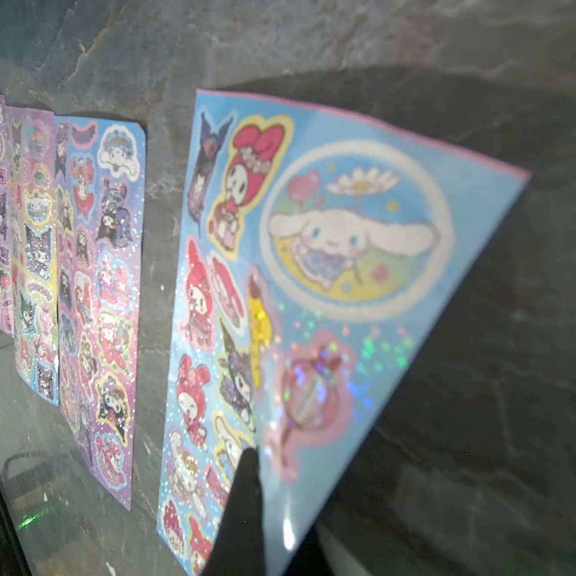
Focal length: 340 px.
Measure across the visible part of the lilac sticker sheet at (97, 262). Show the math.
Actual size: about 17.7 cm
Edge pixels: (93, 475), (100, 119)
Size in the image = sqrt((100 - 93)^2 + (475 - 119)^2) = 356 px
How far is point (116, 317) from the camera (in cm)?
15.4
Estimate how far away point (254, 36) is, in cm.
8.7
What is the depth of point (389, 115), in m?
0.07
